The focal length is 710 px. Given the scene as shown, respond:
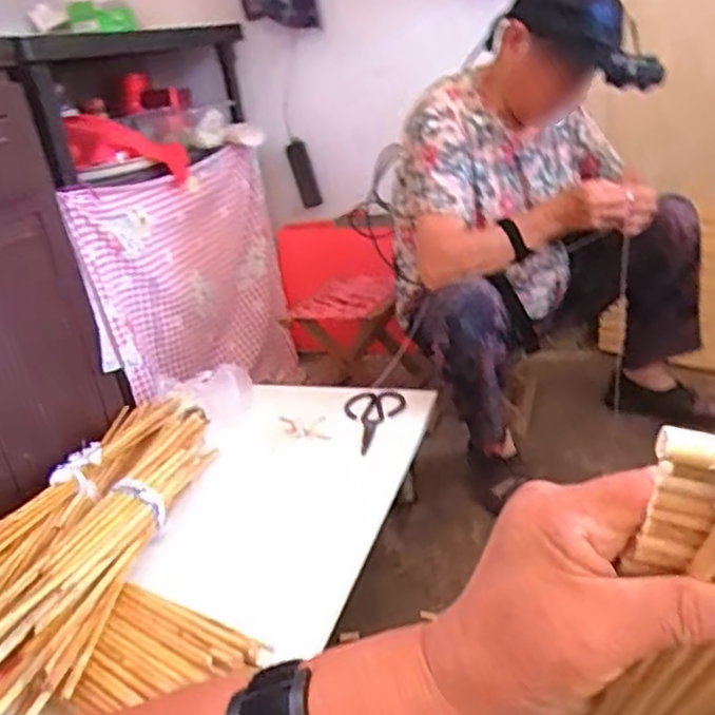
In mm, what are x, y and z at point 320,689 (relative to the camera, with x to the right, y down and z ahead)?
(-15, 131, 282)

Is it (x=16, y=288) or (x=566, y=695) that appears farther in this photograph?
(x=16, y=288)

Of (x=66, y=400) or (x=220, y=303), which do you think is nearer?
(x=66, y=400)

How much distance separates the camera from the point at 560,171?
1.270 metres

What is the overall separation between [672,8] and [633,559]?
59.52 inches

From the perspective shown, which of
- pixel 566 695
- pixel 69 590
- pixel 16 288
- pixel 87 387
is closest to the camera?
pixel 566 695

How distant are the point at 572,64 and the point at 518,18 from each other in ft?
0.347

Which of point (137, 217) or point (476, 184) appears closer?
point (476, 184)

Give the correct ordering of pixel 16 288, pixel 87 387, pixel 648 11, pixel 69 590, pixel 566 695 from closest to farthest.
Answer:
pixel 566 695
pixel 69 590
pixel 16 288
pixel 87 387
pixel 648 11

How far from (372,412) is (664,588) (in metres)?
0.981

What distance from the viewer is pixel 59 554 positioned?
815mm

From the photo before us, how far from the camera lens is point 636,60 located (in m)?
1.010

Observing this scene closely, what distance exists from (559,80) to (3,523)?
98.6cm

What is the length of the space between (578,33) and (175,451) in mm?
828

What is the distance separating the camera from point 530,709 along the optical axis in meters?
0.246

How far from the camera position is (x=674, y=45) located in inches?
57.66

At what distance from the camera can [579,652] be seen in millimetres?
233

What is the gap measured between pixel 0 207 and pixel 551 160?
0.905m

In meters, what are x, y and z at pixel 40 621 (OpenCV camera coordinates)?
(-0.314, 0.262, 0.708)

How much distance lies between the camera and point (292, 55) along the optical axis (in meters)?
1.603

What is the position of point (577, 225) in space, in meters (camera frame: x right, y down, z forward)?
(0.330, -0.198, 1.069)

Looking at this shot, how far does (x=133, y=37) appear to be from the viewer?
53.75 inches

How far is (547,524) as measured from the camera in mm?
252
